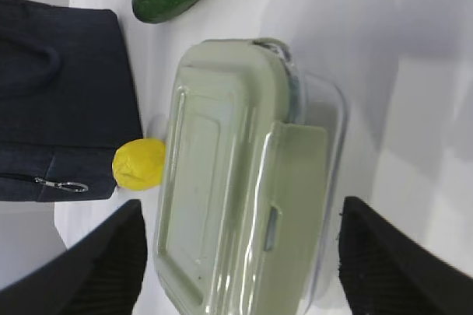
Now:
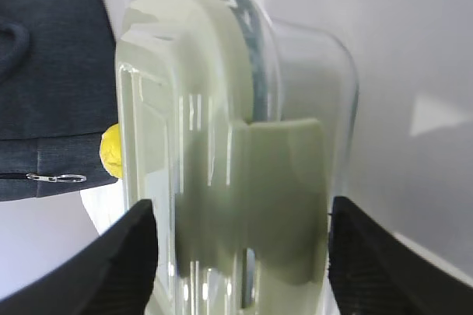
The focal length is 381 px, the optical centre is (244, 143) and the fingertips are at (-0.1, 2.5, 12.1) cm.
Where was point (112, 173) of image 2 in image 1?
[121, 184]
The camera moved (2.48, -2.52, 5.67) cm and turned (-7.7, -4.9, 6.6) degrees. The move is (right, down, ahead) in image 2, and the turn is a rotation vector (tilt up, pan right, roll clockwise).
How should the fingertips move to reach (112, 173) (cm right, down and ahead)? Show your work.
Same point in image 1: (121, 184)
Lens distortion: small
Without the rotation = (121, 184) rotated by (7.7, 4.9, -6.6) degrees = (159, 144)
Shift in x = 159 - 112 = 47 px
Pixels from centre = 159 - 244 = -85 px
Depth = (focal length * move right - pixels from centre * move ahead) / shift = (381 * 2.48 - (-85) * 5.67) / 47 = (944.88 - (-481.95)) / 47 = 1426.83 / 47 = 30.4 cm
Right of the camera = (x - centre x) * depth / focal length = (112 - 244) * 30.4 / 381 = -10.5 cm
Down from the camera = (y - centre y) * depth / focal length = (173 - 143) * 30.4 / 381 = 2.4 cm
Offset = (right, down, depth) - fingertips = (-10.5, 2.4, 30.4) - (-0.1, 2.5, 12.1) = (-10.4, -0.1, 18.3) cm
Between the fingers? no
